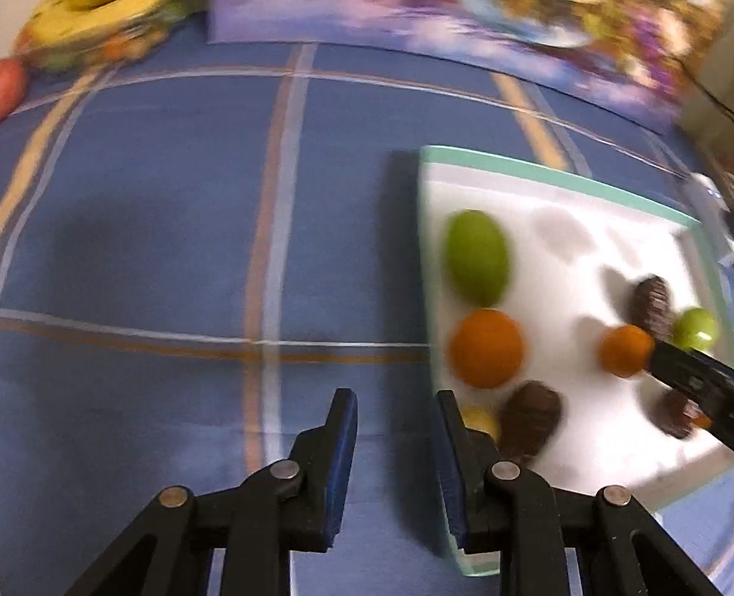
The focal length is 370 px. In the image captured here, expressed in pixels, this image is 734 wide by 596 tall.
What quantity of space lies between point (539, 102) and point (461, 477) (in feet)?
1.230

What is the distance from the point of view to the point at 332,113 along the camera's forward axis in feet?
0.820

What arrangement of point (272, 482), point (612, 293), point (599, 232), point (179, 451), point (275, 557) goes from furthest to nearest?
point (599, 232)
point (612, 293)
point (179, 451)
point (272, 482)
point (275, 557)

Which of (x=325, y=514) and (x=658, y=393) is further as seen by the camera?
(x=658, y=393)

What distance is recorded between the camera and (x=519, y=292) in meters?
0.211

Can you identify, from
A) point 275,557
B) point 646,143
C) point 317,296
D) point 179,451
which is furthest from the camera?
point 646,143

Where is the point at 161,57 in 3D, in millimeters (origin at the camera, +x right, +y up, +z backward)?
(-205, 234, -264)

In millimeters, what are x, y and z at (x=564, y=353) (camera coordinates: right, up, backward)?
(119, -34, -199)

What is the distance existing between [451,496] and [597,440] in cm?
16.0

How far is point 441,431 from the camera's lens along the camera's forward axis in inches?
3.95

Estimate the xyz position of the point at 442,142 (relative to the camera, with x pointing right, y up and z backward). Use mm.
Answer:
(54, 115, -253)

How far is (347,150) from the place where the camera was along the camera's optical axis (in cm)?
23.6

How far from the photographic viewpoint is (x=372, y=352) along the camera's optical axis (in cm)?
18.5

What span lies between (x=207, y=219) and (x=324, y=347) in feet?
0.338

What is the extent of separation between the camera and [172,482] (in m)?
0.142

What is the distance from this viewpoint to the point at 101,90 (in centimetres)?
23.7

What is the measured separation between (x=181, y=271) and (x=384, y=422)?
134mm

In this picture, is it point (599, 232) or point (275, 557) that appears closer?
point (275, 557)

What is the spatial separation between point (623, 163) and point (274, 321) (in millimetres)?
372

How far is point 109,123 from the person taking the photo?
220 millimetres

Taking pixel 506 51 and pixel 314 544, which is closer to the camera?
pixel 314 544

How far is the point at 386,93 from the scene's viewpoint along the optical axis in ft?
0.888

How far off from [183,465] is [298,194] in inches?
6.44
